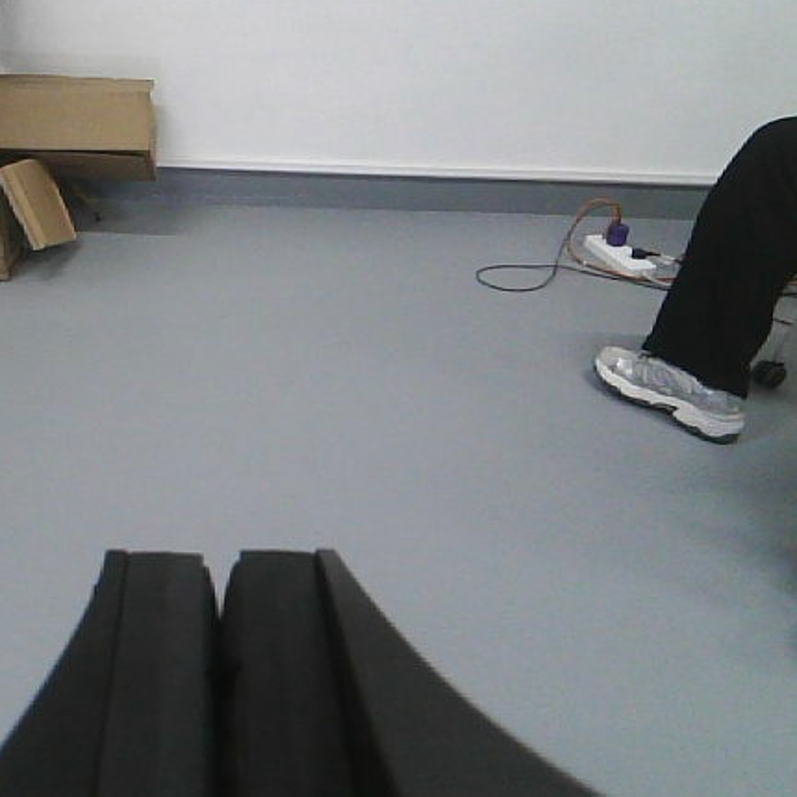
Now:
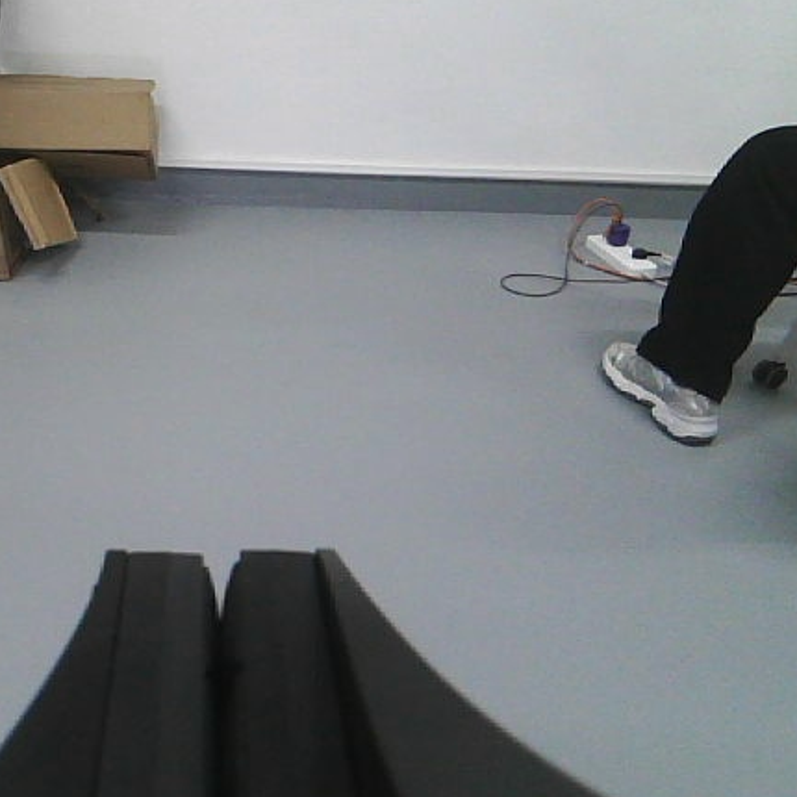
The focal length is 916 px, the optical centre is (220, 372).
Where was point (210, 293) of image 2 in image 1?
[209, 293]
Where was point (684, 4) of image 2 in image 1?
[683, 4]
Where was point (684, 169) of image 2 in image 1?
[683, 169]
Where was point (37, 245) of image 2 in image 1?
[37, 245]
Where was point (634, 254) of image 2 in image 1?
[633, 254]
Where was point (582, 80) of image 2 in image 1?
[581, 80]
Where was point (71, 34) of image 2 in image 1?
[70, 34]
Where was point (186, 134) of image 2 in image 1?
[184, 134]
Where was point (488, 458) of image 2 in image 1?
[487, 458]
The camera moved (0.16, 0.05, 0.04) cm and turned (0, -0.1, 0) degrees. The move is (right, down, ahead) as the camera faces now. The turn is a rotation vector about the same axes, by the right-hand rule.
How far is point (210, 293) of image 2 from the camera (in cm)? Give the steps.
Match in image 1: (209, 293)
Lens distortion: small
With the camera's turn undone = (209, 293) rotated by (0, 0.1, 0) degrees = (211, 293)
Parallax in x = 211 − 210 = 1 px, too small to triangulate
Estimated depth ≈ 223.4 cm
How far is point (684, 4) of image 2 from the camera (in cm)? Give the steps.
Match in image 1: (683, 4)
Lens distortion: small
With the camera's turn undone = (683, 4) rotated by (0, 0.1, 0) degrees = (685, 4)
Parallax in x = 685 − 684 = 1 px, too small to triangulate
Estimated depth ≈ 236.2 cm
